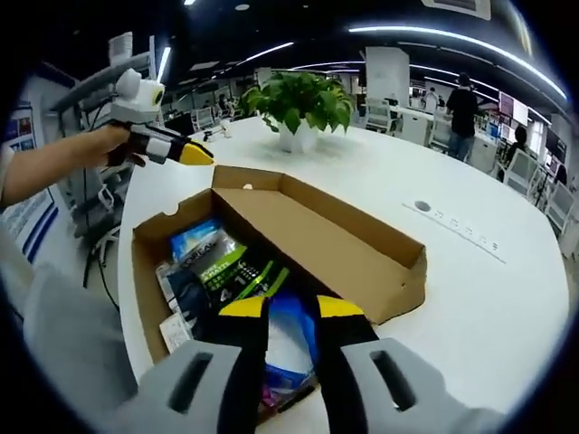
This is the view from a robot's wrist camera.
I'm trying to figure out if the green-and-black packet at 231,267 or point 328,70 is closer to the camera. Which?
The green-and-black packet at 231,267.
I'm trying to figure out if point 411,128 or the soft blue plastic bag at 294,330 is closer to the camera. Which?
The soft blue plastic bag at 294,330.
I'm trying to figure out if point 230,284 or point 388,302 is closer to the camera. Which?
Point 388,302.
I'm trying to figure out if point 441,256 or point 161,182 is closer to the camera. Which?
Point 441,256.
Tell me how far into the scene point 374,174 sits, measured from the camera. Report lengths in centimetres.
48.7 cm.
